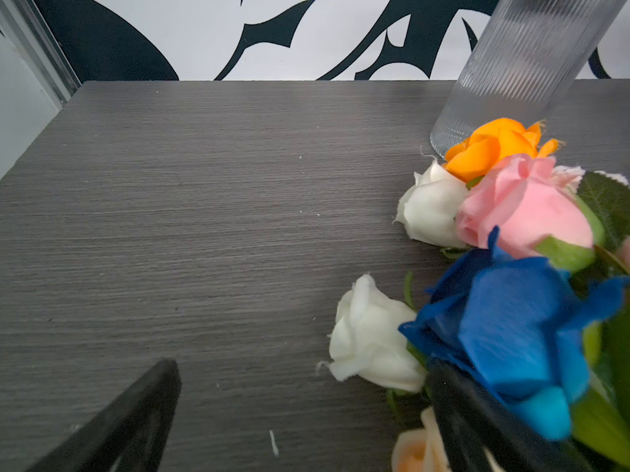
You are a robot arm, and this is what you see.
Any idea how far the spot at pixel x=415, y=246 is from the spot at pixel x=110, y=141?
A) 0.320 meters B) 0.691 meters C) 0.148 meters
A
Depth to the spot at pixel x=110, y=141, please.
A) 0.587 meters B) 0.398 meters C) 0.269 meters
C
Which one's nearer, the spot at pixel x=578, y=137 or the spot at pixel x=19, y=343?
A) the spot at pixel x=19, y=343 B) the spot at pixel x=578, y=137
A
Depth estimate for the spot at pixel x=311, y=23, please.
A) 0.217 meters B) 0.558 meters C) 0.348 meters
C
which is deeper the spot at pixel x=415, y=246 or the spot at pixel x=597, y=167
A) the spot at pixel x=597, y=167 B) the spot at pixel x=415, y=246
A
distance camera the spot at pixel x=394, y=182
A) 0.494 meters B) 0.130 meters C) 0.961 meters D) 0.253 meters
D
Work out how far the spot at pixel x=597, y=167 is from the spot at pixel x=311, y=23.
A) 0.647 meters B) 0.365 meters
B
